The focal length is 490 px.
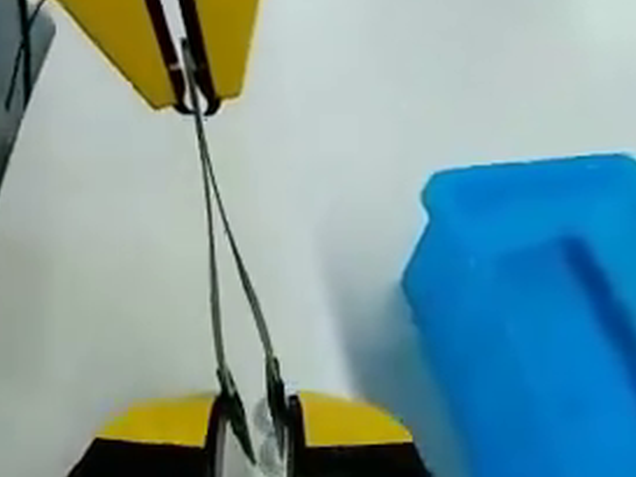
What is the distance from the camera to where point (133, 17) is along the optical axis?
5.6 cm

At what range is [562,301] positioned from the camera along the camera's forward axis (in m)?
0.20

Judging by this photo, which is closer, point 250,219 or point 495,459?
point 495,459

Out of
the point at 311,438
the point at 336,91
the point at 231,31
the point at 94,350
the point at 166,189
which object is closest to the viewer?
the point at 231,31

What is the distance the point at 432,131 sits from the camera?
260mm

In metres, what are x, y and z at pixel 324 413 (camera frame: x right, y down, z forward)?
(0.002, 0.037, 0.099)

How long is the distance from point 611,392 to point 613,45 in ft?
1.31

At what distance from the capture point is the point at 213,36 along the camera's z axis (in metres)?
0.06

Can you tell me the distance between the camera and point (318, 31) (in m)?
0.31

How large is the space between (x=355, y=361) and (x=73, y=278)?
0.11 m

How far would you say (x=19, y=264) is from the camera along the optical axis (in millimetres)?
164

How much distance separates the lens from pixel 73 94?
22.9cm

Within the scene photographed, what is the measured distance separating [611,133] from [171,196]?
0.970ft

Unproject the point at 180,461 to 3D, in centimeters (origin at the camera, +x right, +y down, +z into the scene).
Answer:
(-2.1, 3.8, 7.4)

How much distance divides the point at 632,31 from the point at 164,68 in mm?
617

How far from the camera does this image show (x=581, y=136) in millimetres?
290

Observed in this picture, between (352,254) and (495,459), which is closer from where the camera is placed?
(495,459)

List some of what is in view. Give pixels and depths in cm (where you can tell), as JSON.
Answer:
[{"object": "tweezers", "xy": [257, 315]}, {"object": "container", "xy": [525, 257], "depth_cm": 21.0}]
